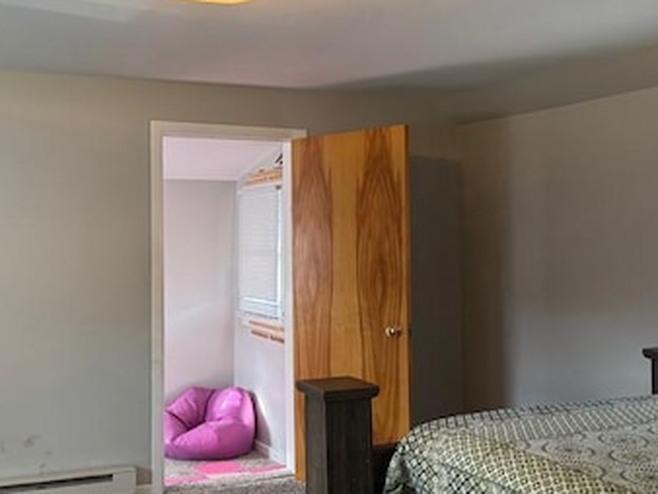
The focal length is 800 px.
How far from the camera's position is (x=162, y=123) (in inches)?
156

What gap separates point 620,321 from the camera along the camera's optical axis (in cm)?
398

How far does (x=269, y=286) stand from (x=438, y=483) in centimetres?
326

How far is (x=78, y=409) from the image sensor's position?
3.83 metres

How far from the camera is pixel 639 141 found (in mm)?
3842

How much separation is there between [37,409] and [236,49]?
194 cm

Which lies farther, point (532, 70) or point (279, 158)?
point (279, 158)

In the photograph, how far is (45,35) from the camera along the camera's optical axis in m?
2.99

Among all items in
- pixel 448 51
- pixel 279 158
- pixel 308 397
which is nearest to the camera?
pixel 308 397

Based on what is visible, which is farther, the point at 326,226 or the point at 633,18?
the point at 326,226

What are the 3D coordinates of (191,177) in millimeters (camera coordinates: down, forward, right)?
(-514, 5852, -1021)

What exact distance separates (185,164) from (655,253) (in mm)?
3118

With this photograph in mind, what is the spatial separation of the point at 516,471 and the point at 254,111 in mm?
2650

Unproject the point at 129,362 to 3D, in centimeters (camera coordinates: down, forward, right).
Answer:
(58, 394, -100)

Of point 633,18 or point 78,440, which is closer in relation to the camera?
point 633,18

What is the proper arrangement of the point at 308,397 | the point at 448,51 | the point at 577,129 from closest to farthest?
1. the point at 308,397
2. the point at 448,51
3. the point at 577,129

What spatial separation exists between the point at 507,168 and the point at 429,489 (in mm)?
2625

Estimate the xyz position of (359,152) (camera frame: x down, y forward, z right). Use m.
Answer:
(-0.48, 4.06, 0.15)

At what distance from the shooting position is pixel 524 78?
155 inches

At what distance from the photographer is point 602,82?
3804 millimetres

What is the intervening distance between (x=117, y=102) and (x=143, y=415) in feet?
5.13

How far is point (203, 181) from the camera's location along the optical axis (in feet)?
19.4
